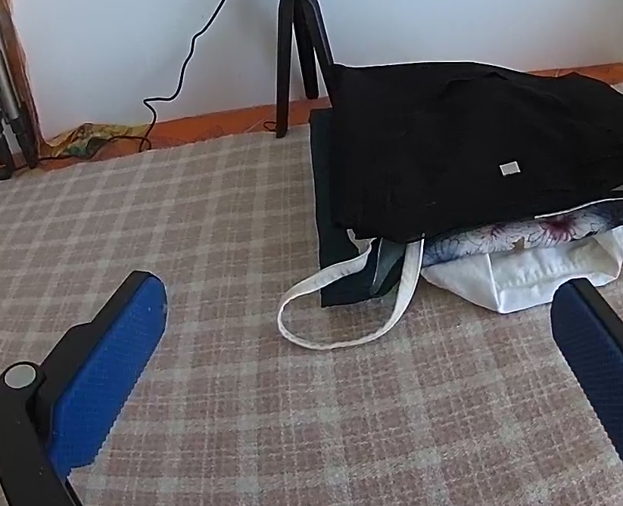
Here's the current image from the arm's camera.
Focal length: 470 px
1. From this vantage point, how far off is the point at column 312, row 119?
About 39.3 cm from the camera.
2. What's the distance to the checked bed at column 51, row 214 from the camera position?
45.3 cm or so.
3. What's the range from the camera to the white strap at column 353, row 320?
30.6 cm or so.
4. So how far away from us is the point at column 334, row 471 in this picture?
It's 23.3 cm away.
